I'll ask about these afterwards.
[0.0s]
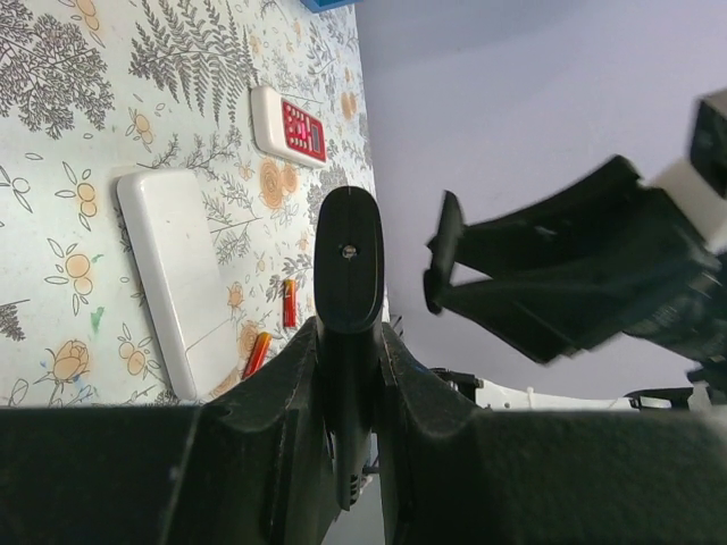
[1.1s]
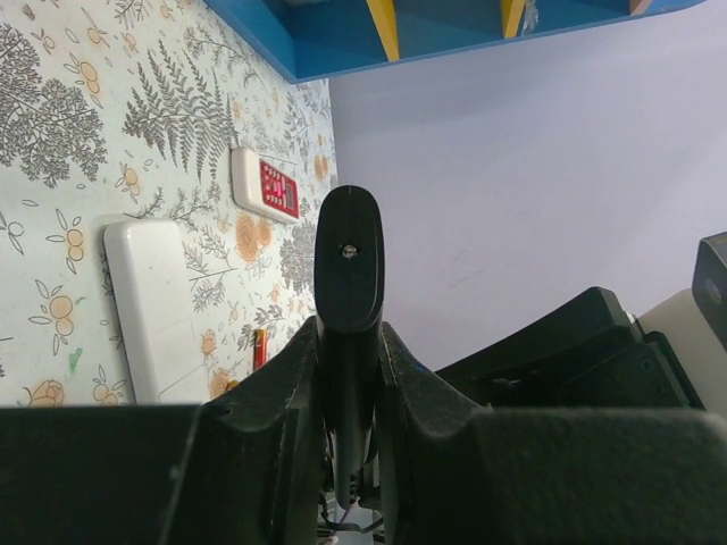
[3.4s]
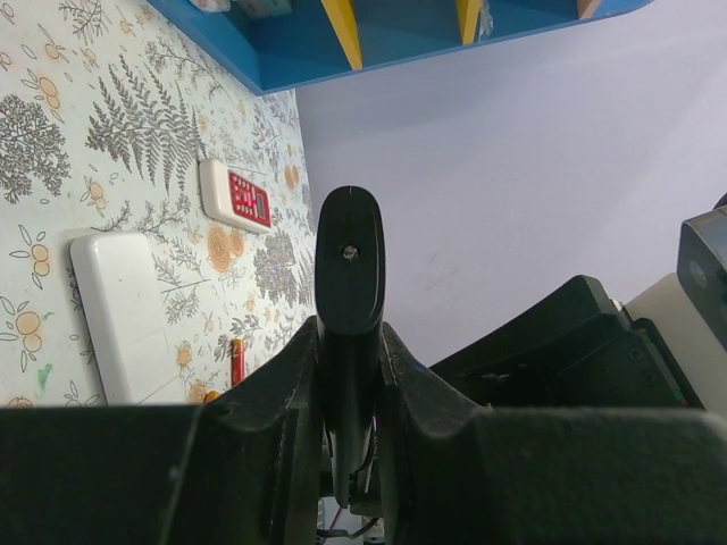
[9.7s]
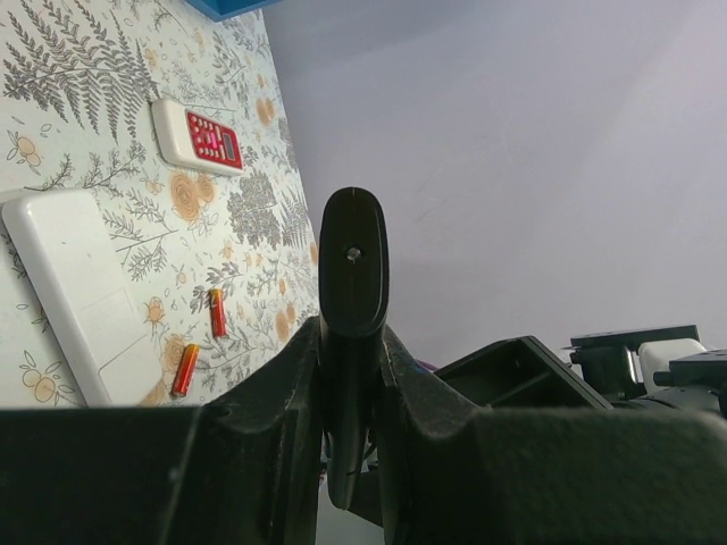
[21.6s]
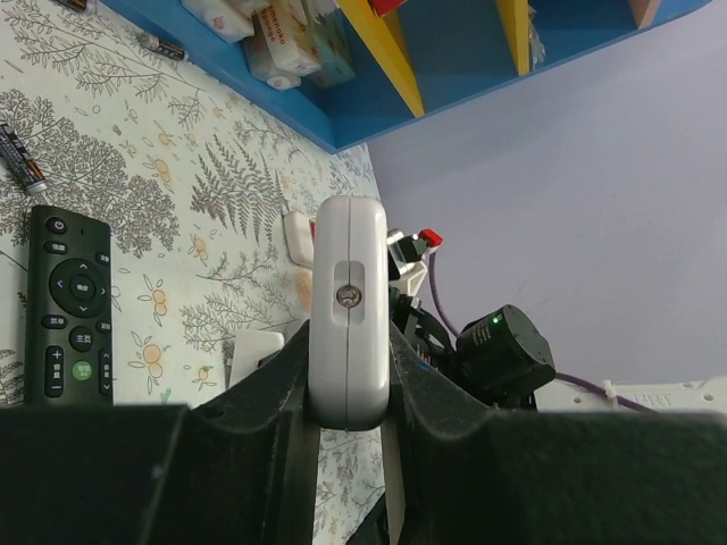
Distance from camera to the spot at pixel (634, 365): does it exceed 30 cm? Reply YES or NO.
YES
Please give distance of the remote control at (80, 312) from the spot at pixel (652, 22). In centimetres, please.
61.1
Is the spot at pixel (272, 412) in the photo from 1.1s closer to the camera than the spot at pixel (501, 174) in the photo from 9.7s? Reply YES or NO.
YES
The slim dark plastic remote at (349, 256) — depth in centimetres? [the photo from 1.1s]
9.2
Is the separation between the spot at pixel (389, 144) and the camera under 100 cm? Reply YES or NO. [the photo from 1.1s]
YES
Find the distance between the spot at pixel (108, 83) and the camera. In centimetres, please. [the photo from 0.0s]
23.2
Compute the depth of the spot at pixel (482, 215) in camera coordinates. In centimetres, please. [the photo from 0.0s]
75.2
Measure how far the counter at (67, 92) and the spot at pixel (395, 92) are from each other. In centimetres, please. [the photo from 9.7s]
55.6
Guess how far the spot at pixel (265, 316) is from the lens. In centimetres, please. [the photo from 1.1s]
44.2
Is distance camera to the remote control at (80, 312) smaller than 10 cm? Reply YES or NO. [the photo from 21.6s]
NO
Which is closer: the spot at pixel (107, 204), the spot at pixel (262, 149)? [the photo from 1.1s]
spot at pixel (107, 204)
